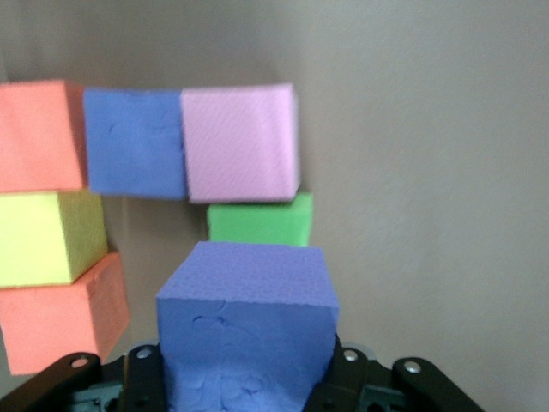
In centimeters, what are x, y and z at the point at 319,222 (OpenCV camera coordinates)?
(3.2, 1.0, 24.9)

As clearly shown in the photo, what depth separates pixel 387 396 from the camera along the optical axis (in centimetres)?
10.3

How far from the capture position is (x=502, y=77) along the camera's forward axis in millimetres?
217

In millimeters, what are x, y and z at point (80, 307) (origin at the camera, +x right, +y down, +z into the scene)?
(-127, 63, 212)

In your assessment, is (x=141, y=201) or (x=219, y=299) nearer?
(x=219, y=299)

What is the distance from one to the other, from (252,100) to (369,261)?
14.8 centimetres

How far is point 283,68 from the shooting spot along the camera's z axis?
0.23 metres

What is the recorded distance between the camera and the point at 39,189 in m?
0.20

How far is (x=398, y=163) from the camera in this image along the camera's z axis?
0.769ft

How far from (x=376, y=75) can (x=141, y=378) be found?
0.22 m

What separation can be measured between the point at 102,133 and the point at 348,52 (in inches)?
6.44

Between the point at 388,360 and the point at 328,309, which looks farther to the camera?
the point at 388,360

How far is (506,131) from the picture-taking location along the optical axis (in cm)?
22.4

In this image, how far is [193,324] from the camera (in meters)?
0.11

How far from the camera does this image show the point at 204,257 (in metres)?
0.14

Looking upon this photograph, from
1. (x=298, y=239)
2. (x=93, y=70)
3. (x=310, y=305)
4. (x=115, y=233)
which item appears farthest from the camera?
(x=115, y=233)

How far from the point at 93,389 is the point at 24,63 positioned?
0.813 feet
